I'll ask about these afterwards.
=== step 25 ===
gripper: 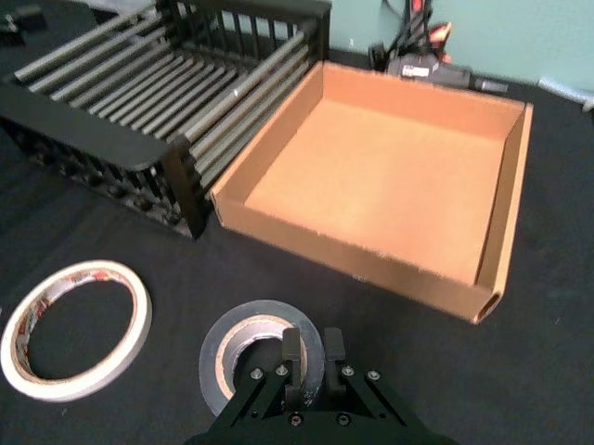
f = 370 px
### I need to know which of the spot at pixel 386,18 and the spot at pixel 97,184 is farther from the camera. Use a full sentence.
Comparing the spot at pixel 97,184 and the spot at pixel 386,18, the more distant object is the spot at pixel 386,18.

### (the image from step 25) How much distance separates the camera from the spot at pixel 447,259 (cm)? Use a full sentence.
By my estimate, the spot at pixel 447,259 is 26.7 centimeters from the camera.

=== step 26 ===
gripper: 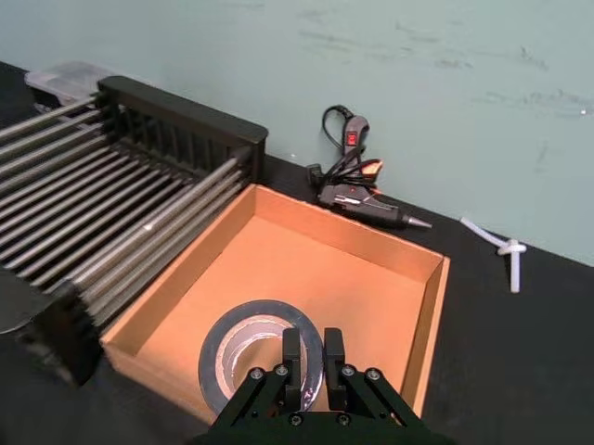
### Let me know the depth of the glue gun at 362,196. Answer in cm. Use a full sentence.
Relative to the camera, the glue gun at 362,196 sits at a depth of 39.4 centimeters.

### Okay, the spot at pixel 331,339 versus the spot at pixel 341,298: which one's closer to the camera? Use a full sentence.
Comparing how far the spot at pixel 331,339 and the spot at pixel 341,298 are from the camera, the nearer is the spot at pixel 331,339.

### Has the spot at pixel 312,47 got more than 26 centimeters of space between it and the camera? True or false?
True.

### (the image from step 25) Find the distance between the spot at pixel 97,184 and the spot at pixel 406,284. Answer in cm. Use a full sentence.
The distance separating the spot at pixel 97,184 and the spot at pixel 406,284 is roughly 27.6 centimeters.

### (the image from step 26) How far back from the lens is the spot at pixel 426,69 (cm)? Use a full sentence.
Looking through the camera, the spot at pixel 426,69 is about 34.5 centimeters away.

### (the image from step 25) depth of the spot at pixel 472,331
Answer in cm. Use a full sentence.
The distance between the lens and the spot at pixel 472,331 is 23.2 centimeters.

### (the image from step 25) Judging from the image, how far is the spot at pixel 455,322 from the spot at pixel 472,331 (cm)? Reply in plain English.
Straight-line distance, the spot at pixel 455,322 to the spot at pixel 472,331: 1.2 centimeters.

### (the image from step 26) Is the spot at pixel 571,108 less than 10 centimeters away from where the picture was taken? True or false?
False.

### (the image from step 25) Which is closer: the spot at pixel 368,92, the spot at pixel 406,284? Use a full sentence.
Of the spot at pixel 406,284 and the spot at pixel 368,92, the one nearer the lens is the spot at pixel 406,284.

